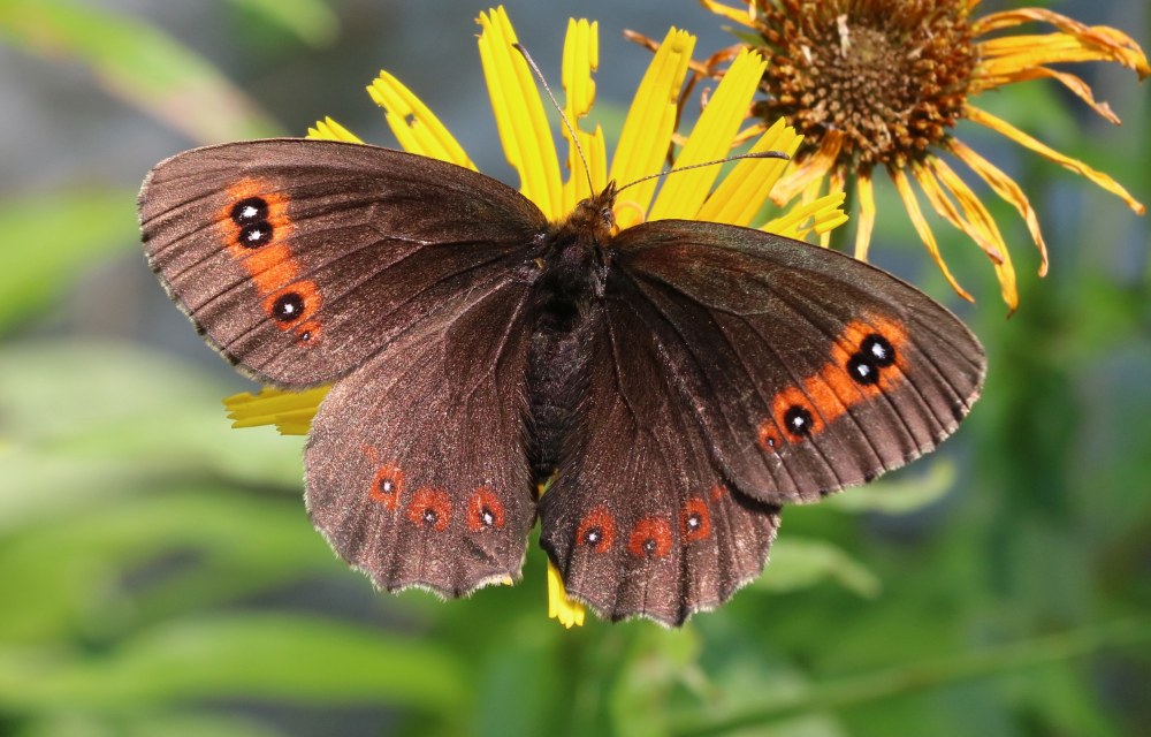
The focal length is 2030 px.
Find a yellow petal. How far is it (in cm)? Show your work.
Position in the image: (650, 126)
Opposite edges: (620, 227), (678, 31)
Apparent size = sqrt((678 - 620)**2 + (227 - 31)**2) = 204 px
Actual size ~ 1.1 cm
Depth = focal length * actual size / apparent size = 2030 * 1.1 / 204 = 10.9 cm
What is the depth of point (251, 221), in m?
0.101
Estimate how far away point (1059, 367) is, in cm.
13.1
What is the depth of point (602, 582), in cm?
9.8
